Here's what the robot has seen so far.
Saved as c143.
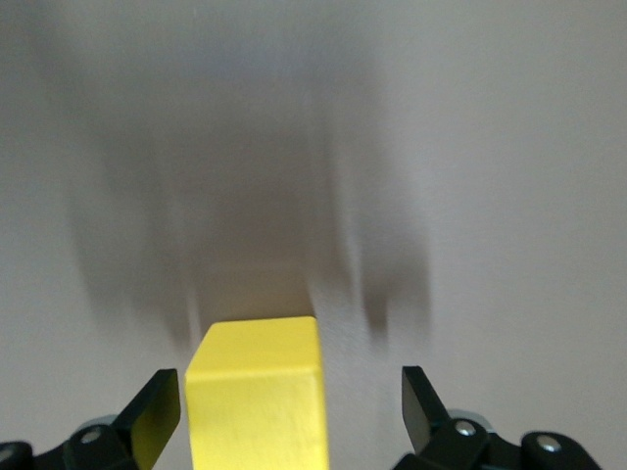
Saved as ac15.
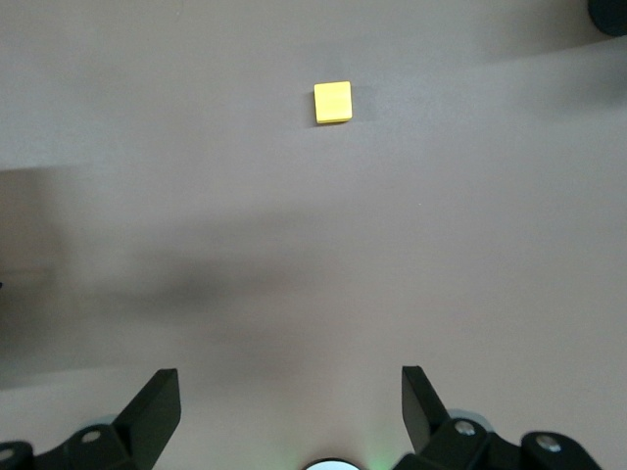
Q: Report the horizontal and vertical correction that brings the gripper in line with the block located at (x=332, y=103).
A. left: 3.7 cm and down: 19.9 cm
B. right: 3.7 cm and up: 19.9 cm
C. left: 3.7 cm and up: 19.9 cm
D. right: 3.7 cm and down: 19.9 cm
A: B.
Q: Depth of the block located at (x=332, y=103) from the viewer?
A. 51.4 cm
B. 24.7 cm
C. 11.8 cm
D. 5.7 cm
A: A.
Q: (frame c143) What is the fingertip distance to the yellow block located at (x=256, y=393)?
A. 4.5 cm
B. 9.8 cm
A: A.
